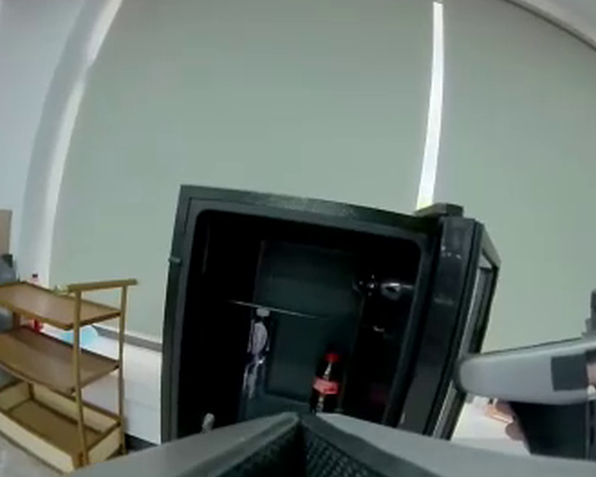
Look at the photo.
Prompt: If you measured from the camera, would point (521,183) or the open fridge at (266,302) be closer? Reply in plain English.
Response: Between point (521,183) and the open fridge at (266,302), the one closer to the camera is the open fridge at (266,302).

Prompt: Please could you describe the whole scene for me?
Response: A black compact fridge stands open in front of pale grey-green window blinds, with a red-labelled bottle of dark drink and a few other items inside. To the left is a wooden cart with several shelves. Parts of a grey and black gripper are visible at the bottom and right of the view.

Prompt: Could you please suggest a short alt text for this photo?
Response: Open black mini fridge beside a shelved cart

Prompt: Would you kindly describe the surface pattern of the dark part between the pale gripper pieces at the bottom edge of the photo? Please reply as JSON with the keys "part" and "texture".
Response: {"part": "dark part of the gripper", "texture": "fine, bumpy grid-like texture"}

Prompt: Tell me how far into the scene the point at (327,383) sits, measured from the camera. Measure in cm. Reply in plain English.
Response: Measured from the camera, the point at (327,383) is 57.4 cm away.

Prompt: Point (266,364) and point (418,221): which of them is farther from the lens? Reply in plain English.
Response: For point (266,364) versus point (418,221), the deeper object is point (266,364).

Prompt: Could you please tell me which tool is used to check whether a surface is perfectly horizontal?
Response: A spirit level

